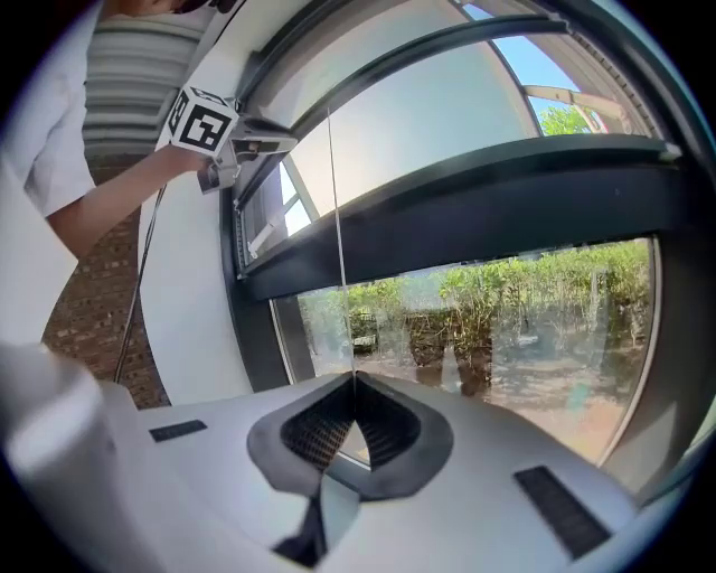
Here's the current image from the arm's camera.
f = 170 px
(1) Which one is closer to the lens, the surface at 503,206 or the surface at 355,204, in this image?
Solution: the surface at 503,206
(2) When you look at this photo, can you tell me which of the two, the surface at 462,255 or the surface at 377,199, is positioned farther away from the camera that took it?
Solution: the surface at 377,199
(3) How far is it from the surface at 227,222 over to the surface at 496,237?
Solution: 622mm
